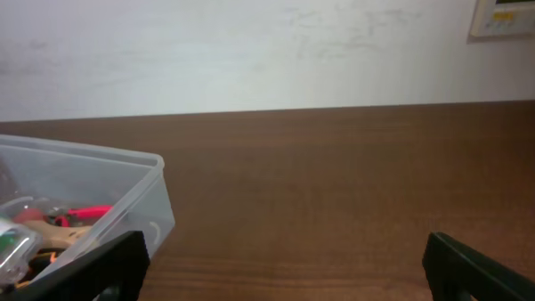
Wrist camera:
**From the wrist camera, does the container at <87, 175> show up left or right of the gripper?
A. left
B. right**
A. left

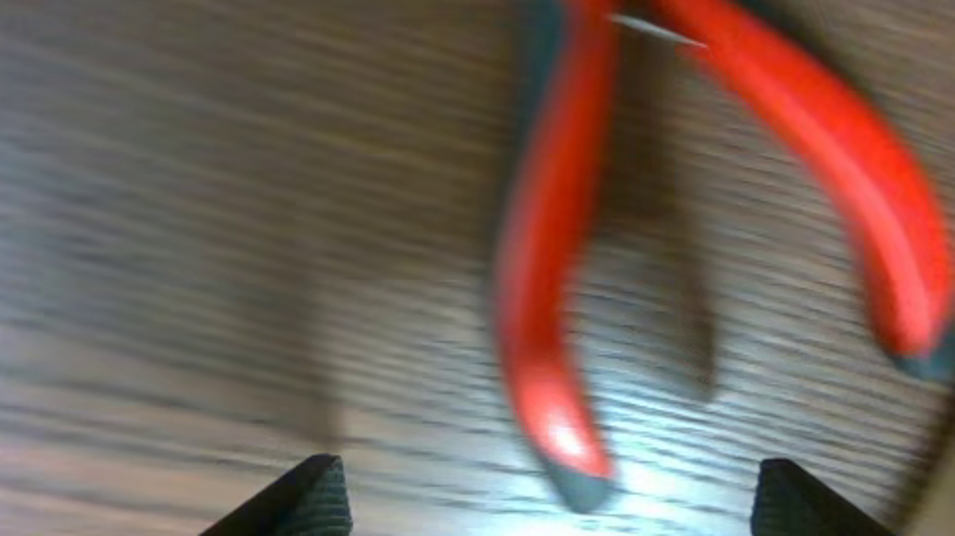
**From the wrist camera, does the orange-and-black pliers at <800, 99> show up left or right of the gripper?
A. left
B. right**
B. right

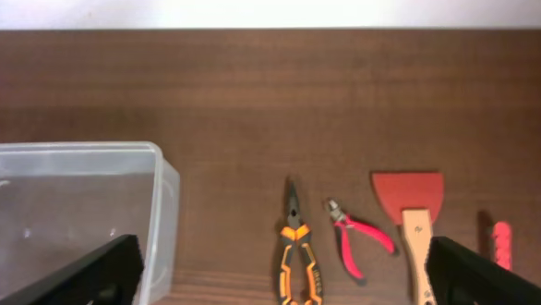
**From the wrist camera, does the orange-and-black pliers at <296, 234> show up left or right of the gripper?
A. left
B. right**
B. right

